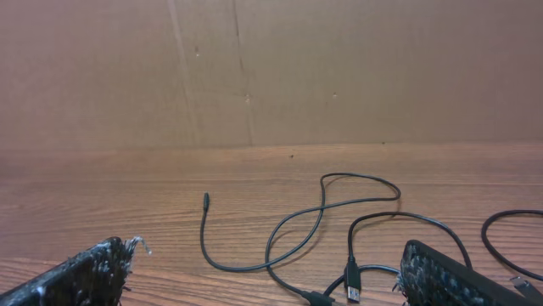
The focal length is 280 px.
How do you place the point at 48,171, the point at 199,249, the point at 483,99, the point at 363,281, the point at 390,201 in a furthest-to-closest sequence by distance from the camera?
the point at 48,171
the point at 483,99
the point at 390,201
the point at 199,249
the point at 363,281

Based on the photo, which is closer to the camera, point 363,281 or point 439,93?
point 363,281

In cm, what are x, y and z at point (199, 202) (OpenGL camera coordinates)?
(-11.8, -8.6, -46.7)

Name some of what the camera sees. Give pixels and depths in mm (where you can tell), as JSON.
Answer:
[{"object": "cardboard wall", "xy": [254, 69], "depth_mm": 593}, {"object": "cables", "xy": [318, 212]}, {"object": "USB plug", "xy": [351, 285], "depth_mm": 281}]

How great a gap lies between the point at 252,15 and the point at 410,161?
418mm

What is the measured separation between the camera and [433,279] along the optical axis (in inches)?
3.00

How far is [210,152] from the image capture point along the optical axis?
65.8cm

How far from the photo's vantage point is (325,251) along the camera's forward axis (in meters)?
0.34

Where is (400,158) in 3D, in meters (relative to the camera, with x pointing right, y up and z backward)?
(0.255, -0.013, -0.531)

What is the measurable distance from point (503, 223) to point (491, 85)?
0.31 metres

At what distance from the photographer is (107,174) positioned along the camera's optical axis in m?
0.61

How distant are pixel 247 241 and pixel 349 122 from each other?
1.183 feet

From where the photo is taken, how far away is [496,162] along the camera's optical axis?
1.565 feet

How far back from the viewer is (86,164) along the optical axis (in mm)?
669

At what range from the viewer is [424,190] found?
428mm

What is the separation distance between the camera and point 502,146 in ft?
1.74

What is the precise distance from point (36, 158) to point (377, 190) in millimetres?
872

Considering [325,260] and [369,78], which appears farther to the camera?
[369,78]
